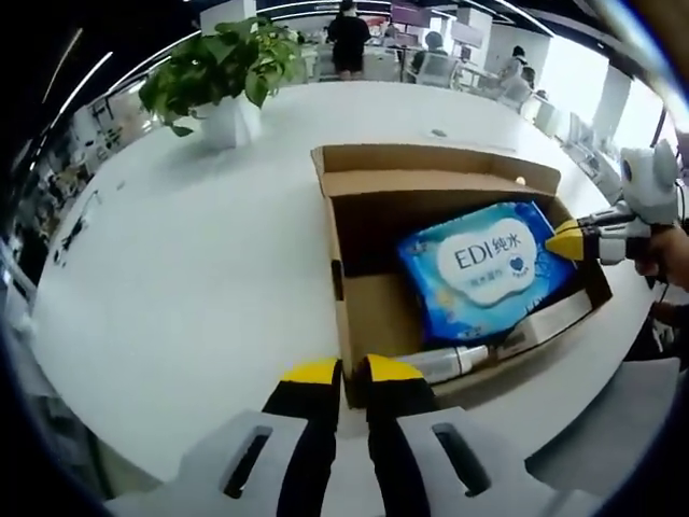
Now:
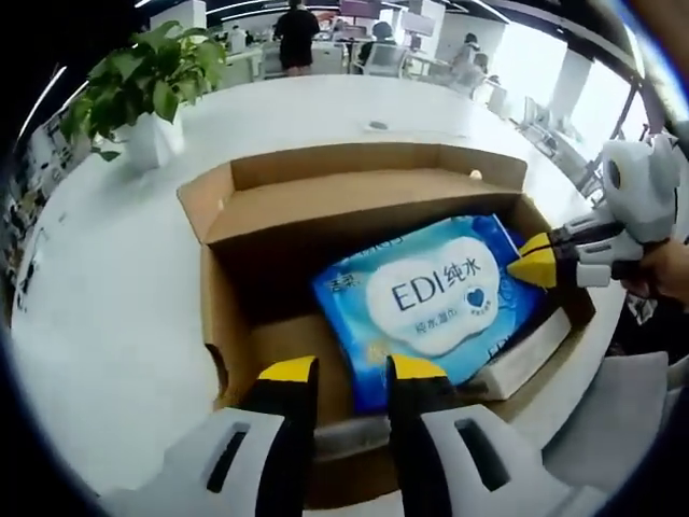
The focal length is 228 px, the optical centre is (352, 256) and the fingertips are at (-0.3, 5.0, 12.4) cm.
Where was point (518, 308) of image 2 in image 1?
[551, 278]
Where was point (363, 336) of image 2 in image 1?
[433, 285]
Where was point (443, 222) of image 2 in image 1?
[492, 206]
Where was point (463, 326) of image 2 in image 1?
[506, 285]
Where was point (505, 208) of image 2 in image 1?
[543, 204]
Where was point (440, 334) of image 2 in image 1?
[489, 289]
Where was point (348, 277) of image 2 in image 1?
[423, 244]
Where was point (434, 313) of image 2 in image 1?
[485, 273]
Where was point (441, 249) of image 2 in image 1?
[491, 226]
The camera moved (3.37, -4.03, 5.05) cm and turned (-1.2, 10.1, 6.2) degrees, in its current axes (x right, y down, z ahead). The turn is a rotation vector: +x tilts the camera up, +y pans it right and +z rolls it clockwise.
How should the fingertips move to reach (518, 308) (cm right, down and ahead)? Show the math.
In image 1: (551, 278)
Lens distortion: too large to triangulate
Depth by eye ≈ 14.5 cm
Right of the camera ≈ 13.4 cm
Down from the camera ≈ 4.2 cm
From the fingertips = (right, down, depth) − fingertips = (13.4, 4.2, 14.5) − (-0.3, 5.0, 12.4) = (13.7, -0.8, 2.1) cm
Would closing now pinch that exact spot? no
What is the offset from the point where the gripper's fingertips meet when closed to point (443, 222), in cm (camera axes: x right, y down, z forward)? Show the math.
In image 1: (492, 206)
Lens distortion: too large to triangulate
Depth by eye ≈ 17.3 cm
Right of the camera ≈ 7.3 cm
Down from the camera ≈ -2.8 cm
From the fingertips = (right, down, depth) − fingertips = (7.3, -2.8, 17.3) − (-0.3, 5.0, 12.4) = (7.6, -7.8, 4.9) cm
Would closing now pinch that exact spot? no
